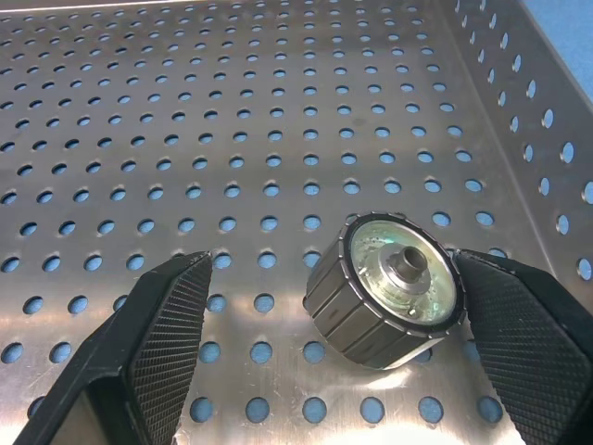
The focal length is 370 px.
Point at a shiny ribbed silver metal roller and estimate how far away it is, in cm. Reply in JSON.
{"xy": [385, 296], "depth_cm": 9.4}
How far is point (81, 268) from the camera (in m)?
0.134
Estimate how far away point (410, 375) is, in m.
0.111
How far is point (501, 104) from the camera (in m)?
0.165
